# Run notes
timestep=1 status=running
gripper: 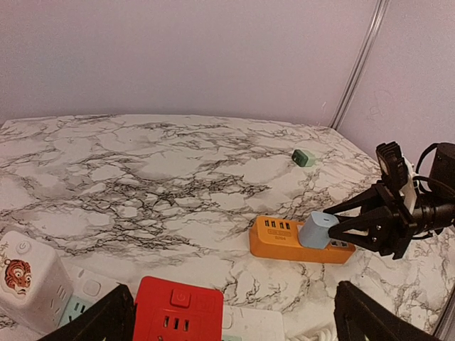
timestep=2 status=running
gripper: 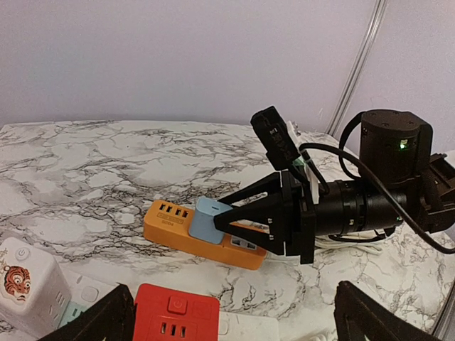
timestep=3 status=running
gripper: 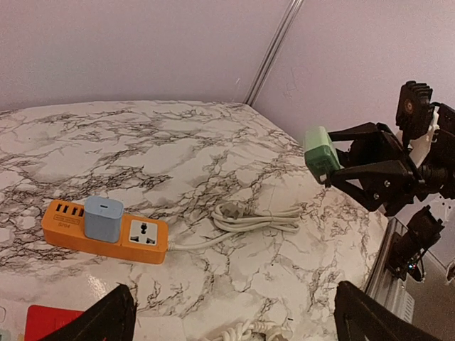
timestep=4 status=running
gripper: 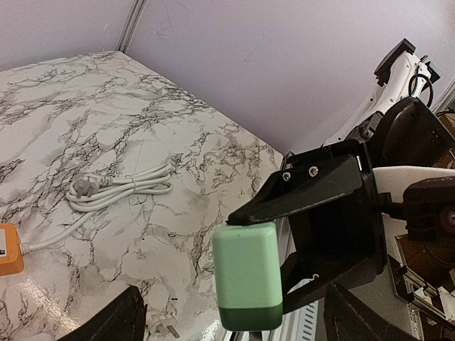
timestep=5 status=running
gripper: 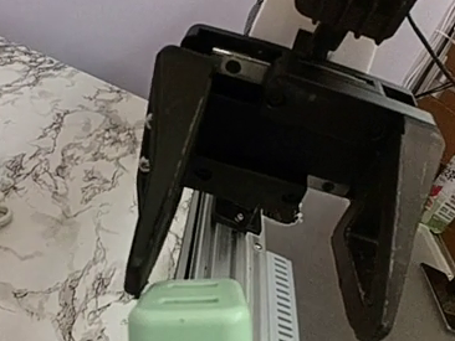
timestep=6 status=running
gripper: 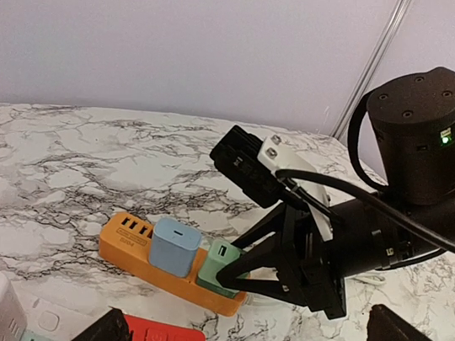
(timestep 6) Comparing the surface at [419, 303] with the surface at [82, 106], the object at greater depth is the surface at [82, 106].
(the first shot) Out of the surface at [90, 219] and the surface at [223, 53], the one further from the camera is the surface at [223, 53].
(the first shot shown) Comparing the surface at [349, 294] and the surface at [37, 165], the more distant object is the surface at [37, 165].
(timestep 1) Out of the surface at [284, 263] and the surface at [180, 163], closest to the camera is the surface at [284, 263].
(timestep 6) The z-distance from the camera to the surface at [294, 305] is 11.8 in.
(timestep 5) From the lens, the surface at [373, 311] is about 4.6 in away.
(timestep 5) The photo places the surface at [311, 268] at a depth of 21.4 in.
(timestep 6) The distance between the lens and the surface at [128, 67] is 21.7 in.
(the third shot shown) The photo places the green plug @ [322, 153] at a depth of 8.1 in.
